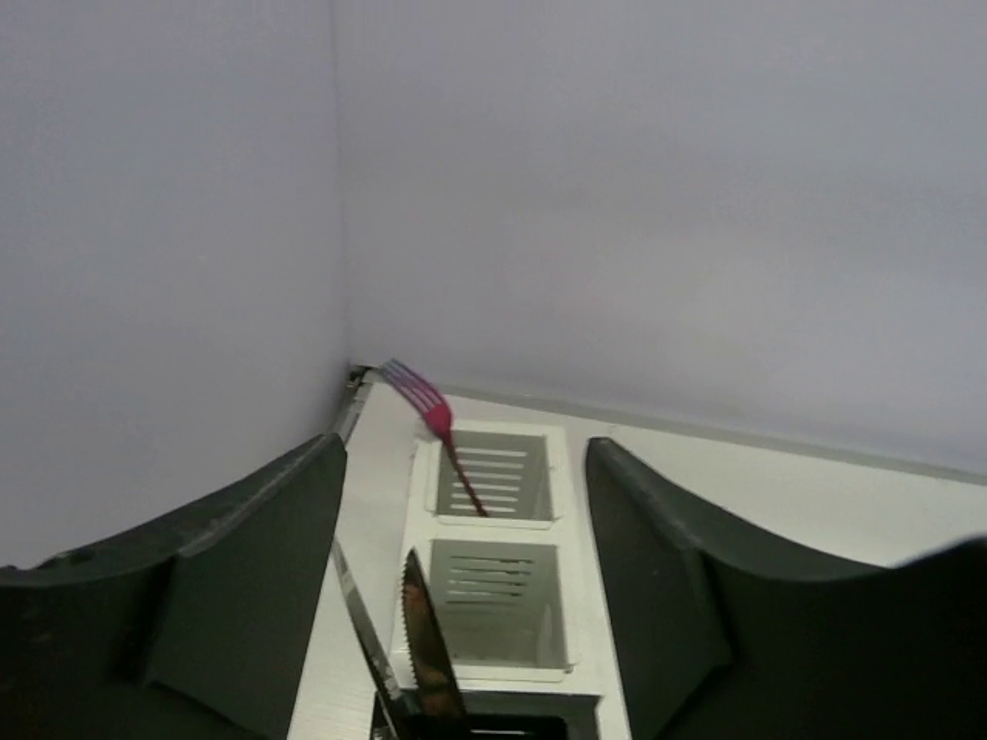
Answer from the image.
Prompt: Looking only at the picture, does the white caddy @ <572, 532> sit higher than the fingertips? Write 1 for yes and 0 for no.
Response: 0

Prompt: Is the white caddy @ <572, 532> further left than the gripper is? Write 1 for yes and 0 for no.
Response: 0

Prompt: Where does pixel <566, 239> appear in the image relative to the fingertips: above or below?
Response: above

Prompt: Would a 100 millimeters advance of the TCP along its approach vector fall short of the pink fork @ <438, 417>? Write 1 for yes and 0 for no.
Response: 1

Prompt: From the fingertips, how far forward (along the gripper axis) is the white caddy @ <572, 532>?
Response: roughly 7.8 centimeters

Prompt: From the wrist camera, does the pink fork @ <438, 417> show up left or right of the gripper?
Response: left

